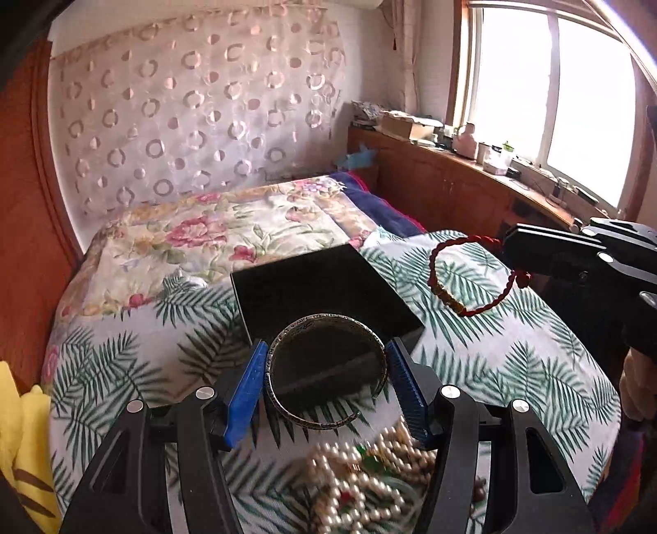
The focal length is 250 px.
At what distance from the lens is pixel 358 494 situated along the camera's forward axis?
0.400 feet

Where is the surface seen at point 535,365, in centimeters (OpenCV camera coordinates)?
(24.5, 10.1, 21.0)

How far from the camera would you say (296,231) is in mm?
935

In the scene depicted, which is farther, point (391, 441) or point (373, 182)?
point (373, 182)

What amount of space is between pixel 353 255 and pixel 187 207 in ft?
3.742

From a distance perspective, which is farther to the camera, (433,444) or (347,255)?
(347,255)

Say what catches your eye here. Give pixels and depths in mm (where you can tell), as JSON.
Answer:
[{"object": "black box", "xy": [324, 287], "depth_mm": 267}, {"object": "palm-leaf cloth", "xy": [513, 369], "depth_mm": 210}, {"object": "silver bangle", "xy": [326, 371]}, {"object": "red cord bracelet", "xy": [468, 275]}]

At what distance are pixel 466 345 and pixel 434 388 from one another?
0.646 ft

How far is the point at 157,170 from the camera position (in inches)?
55.96

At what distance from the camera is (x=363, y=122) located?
1808mm

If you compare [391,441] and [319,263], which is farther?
[319,263]

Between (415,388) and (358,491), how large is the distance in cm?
11.3

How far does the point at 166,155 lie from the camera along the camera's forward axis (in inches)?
54.75

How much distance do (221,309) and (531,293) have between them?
1.434 feet

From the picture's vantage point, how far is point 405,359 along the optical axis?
97mm

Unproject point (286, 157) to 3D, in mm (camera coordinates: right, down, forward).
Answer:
(-334, -983, 1855)

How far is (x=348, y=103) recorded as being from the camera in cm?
176.7

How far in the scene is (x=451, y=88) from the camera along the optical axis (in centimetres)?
130.6
